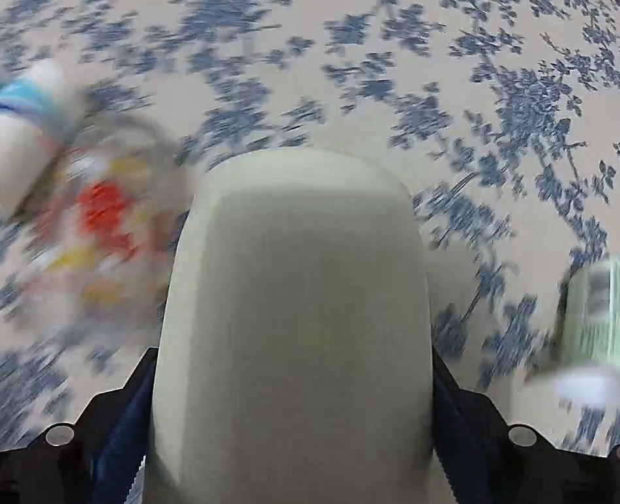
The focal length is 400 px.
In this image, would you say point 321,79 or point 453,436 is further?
point 321,79

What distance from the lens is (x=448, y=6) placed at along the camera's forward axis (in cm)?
26.2

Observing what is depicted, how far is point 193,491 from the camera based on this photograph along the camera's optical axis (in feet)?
0.229

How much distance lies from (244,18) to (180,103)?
0.286 feet

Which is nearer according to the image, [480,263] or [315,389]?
[315,389]

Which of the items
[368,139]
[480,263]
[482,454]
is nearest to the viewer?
[482,454]

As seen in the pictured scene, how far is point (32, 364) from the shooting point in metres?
0.177

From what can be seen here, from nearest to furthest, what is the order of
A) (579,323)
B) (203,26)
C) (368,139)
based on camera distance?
(579,323)
(368,139)
(203,26)

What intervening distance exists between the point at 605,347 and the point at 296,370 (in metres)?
0.143

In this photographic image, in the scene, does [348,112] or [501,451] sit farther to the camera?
[348,112]

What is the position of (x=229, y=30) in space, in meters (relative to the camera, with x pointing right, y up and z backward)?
(-0.055, 0.155, -0.247)

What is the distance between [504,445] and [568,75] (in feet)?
0.977

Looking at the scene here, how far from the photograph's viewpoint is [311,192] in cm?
9.2

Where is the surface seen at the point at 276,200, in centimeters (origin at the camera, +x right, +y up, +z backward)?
(-0.8, 1.2, -9.1)

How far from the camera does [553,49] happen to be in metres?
0.254

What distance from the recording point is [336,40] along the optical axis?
244 millimetres

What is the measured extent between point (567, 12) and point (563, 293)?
0.938 ft

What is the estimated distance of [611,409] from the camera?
0.568 ft

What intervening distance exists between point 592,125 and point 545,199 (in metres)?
0.094

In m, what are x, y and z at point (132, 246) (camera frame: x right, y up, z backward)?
(-0.071, 0.002, -0.151)

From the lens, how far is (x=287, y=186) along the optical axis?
92mm

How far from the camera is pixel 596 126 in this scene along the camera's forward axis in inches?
9.13

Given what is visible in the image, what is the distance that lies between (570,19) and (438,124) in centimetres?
22.8
